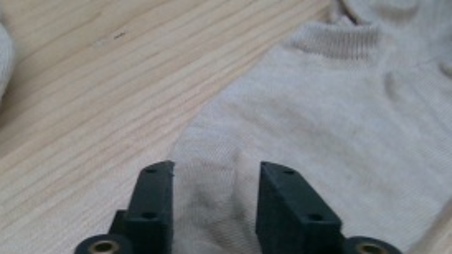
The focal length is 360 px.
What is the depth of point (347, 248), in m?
0.07
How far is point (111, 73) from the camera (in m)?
0.15
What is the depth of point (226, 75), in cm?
15.1
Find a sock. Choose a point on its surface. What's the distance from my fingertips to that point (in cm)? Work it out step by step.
Where the fingertips would meet: at (212, 195), depth ≈ 11.4 cm
Sock: at (375, 103), depth ≈ 13.6 cm
Forward = object depth − fingertip depth = 13.6 − 11.4 = 2.2 cm
Right of the fingertips ≈ 6.4 cm
Down from the fingertips ≈ -3.4 cm
Distance = √(forward² + right² + down²) = √(2.2² + 6.4² + (-3.4)²) = 7.6 cm
